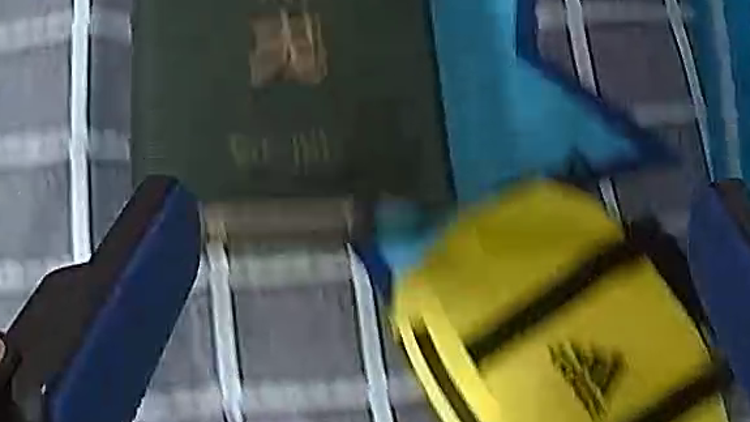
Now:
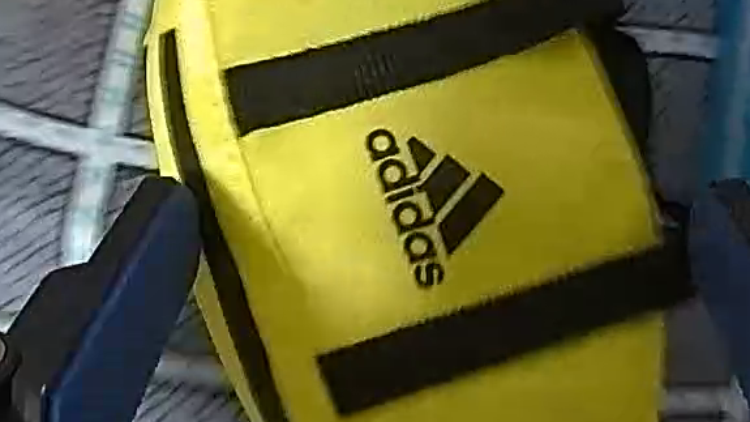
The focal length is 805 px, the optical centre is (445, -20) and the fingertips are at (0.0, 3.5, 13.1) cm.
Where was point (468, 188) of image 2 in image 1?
[607, 360]
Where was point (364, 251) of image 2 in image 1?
[557, 413]
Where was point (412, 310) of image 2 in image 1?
out of view
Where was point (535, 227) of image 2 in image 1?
[647, 372]
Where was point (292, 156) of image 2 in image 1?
[509, 373]
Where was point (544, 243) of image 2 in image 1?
[654, 380]
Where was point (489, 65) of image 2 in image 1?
[599, 289]
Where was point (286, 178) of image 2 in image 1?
[509, 386]
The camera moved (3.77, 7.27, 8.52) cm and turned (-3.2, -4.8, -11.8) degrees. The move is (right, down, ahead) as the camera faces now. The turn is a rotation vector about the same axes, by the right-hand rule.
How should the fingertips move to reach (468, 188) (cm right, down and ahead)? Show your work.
Match in image 1: (607, 360)
Lens distortion: too large to triangulate
Depth ≈ 12.0 cm
Right of the camera = (x - centre x) × depth / focal length = (468 - 445) × 12.0 / 805 = 0.3 cm
Down from the camera = (y - centre y) × depth / focal length = (188 - (-20)) × 12.0 / 805 = 3.1 cm
From the fingertips = (right, down, depth) - fingertips = (0.3, 3.1, 12.0) - (0.0, 3.5, 13.1) = (0.3, -0.4, -1.1) cm
Is that point where the fingertips would close? yes
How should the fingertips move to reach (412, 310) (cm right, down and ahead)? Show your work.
Match in image 1: out of view, so can't triangulate
Depth ≈ 11.3 cm
Right of the camera ≈ -0.5 cm
Down from the camera ≈ 4.9 cm
From the fingertips = (right, down, depth) - fingertips = (-0.5, 4.9, 11.3) - (0.0, 3.5, 13.1) = (-0.5, 1.4, -1.8) cm
Is that point where the fingertips would close? yes
